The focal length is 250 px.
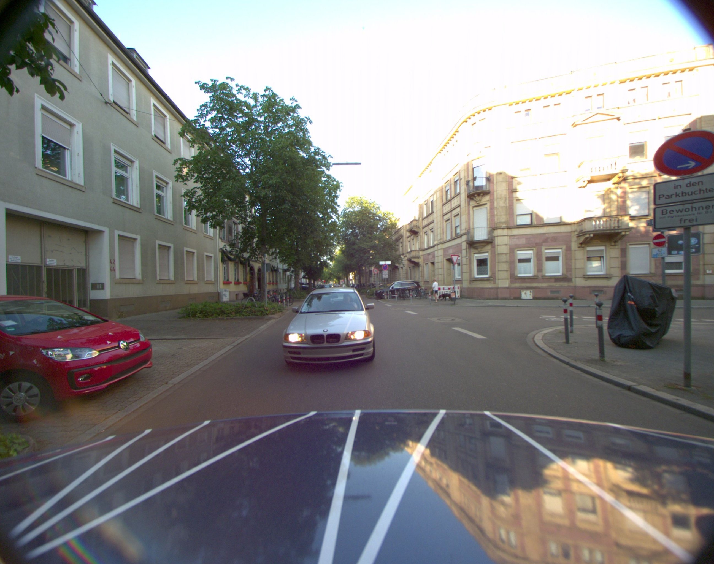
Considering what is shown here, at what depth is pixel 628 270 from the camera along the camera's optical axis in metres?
15.8

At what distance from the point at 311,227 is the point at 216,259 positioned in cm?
1119

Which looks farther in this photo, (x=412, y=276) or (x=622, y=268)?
(x=412, y=276)

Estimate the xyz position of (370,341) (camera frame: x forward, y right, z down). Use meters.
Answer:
(4.65, 0.22, 1.04)

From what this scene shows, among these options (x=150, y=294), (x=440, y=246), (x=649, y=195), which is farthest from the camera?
(x=440, y=246)

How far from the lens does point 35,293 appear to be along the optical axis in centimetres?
838

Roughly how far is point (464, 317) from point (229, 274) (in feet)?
65.8

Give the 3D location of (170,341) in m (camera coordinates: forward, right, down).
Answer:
(7.64, -5.73, 1.71)

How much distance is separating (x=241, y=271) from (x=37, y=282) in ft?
51.8

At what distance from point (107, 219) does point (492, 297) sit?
21.7 metres

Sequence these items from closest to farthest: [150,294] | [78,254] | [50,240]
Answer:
[50,240], [78,254], [150,294]

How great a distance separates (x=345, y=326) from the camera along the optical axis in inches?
190

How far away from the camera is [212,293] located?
19.3 metres

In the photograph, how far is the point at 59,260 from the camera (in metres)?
9.14

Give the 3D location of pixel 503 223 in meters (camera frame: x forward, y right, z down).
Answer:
(17.61, 10.17, -4.32)

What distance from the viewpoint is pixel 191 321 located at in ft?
35.8

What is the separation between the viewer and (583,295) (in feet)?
53.6

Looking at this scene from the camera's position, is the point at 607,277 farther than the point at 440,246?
No

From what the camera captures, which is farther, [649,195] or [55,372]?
[649,195]

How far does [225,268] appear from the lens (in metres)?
22.3

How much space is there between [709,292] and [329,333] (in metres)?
23.3

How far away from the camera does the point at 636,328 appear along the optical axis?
511cm

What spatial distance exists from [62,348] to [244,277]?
25.3 metres
